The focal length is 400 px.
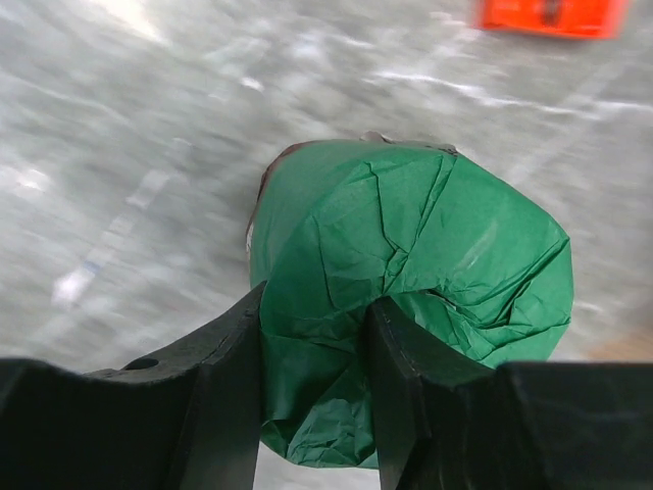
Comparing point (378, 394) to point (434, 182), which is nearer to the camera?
point (378, 394)

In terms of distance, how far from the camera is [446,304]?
12.6 cm

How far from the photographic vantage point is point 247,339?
3.80 inches

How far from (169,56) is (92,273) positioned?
114 mm

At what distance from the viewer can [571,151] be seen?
0.310m

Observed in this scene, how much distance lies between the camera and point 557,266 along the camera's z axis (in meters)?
0.131

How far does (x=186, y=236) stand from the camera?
21.6cm

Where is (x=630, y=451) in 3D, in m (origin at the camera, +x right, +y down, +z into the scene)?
(0.022, 0.016, 0.030)

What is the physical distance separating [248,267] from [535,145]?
22.4 cm

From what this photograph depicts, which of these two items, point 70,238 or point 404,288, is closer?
point 404,288

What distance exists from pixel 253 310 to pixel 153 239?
0.124 metres

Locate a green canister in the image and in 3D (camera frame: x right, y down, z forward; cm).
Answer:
[408,276], at (2.2, 1.0, 11.9)

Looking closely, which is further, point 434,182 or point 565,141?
point 565,141

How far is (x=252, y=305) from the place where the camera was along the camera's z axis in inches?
4.56

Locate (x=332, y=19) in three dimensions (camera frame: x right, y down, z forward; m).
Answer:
(-0.001, -0.118, 0.210)

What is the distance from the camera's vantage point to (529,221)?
0.128m

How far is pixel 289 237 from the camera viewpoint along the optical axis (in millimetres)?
114

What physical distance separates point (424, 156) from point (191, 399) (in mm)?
90
